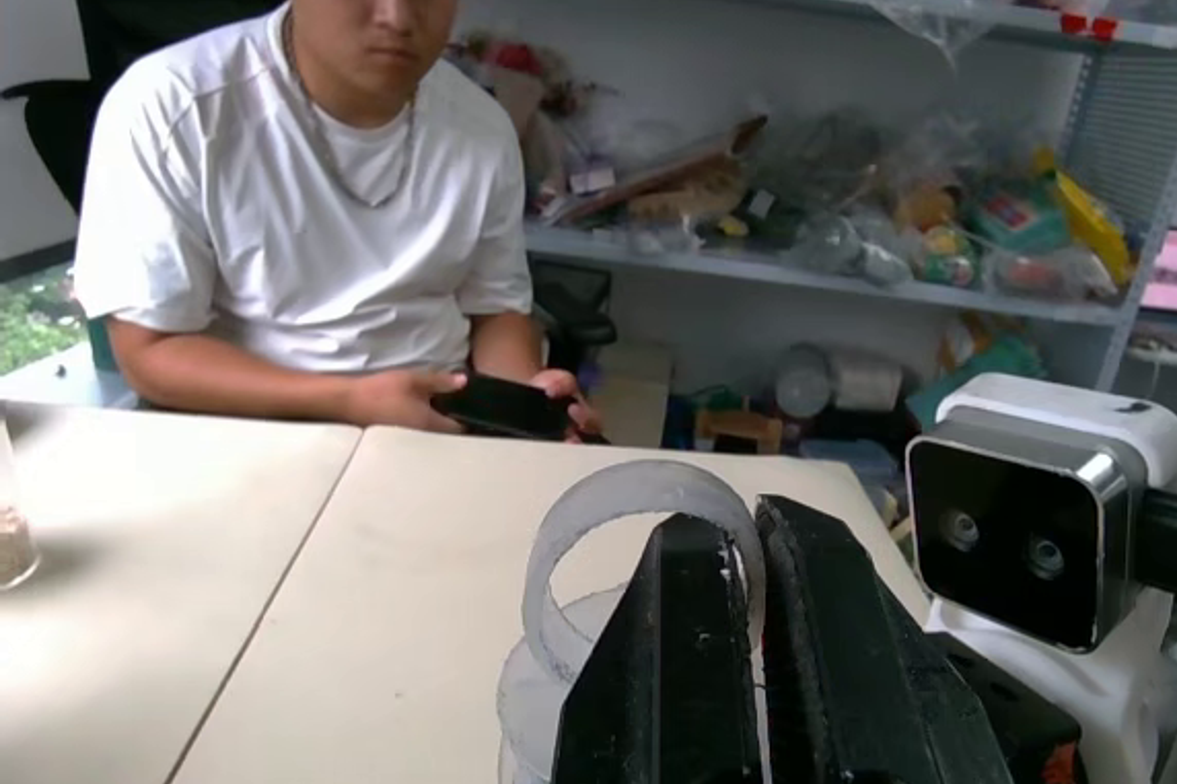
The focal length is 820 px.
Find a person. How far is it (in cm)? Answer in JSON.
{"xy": [309, 194], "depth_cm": 86.0}
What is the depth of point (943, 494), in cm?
16.2
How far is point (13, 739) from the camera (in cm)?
33.2
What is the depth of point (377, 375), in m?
0.89
